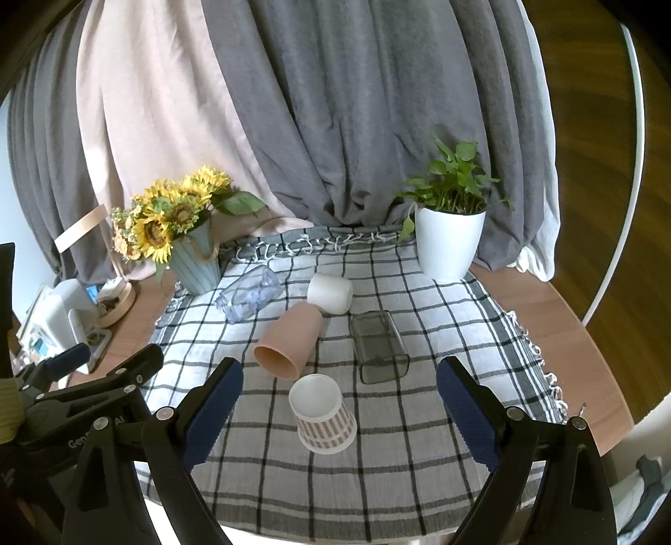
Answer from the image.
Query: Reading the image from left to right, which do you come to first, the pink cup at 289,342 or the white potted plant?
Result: the pink cup
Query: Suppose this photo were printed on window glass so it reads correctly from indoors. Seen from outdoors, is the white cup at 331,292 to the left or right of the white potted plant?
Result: right
